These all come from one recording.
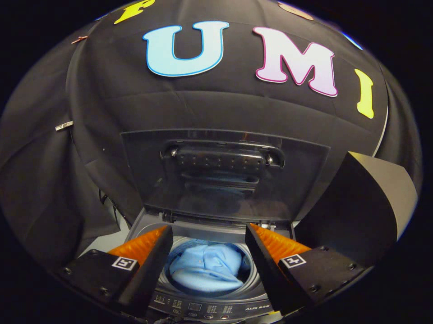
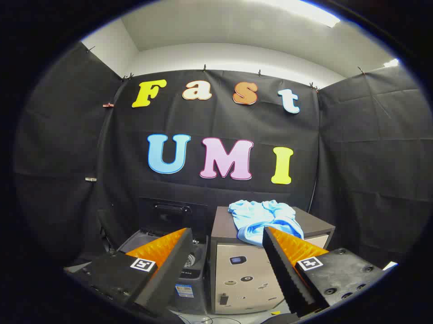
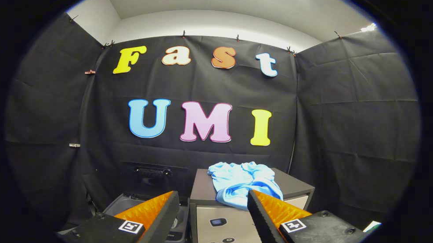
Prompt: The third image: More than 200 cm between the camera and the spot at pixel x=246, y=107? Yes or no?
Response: No

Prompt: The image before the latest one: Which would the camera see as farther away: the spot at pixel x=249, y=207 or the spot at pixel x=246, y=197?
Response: The spot at pixel x=246, y=197

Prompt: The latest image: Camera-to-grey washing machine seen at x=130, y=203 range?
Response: About 51.7 cm

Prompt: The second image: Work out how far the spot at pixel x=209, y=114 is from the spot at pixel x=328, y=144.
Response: About 95.9 cm

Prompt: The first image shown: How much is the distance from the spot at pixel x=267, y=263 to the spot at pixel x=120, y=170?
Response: About 84.2 cm

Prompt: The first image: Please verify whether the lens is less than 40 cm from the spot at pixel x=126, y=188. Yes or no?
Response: No

